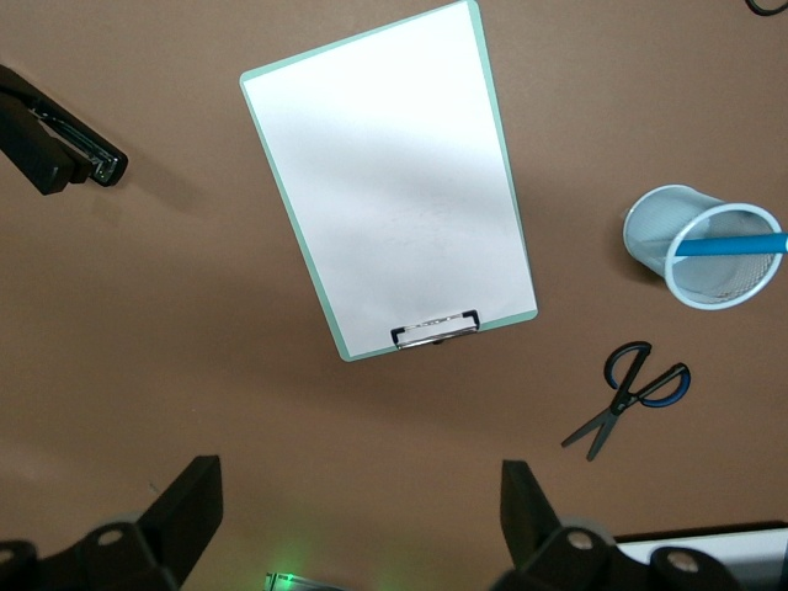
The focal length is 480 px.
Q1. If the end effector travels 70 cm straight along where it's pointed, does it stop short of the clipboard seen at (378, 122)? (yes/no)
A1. no

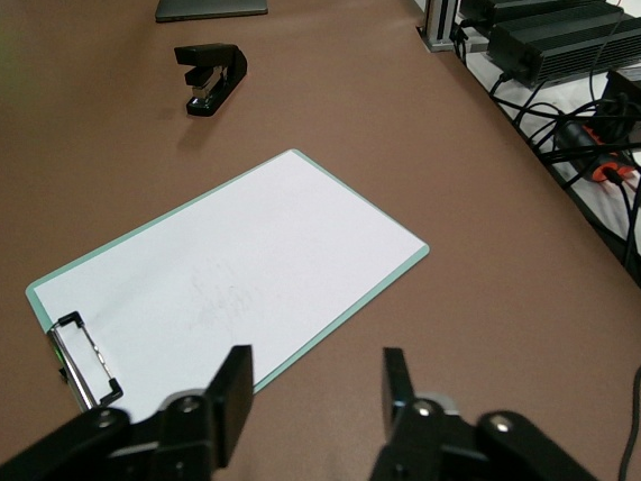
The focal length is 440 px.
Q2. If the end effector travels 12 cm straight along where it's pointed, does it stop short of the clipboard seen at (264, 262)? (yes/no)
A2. yes

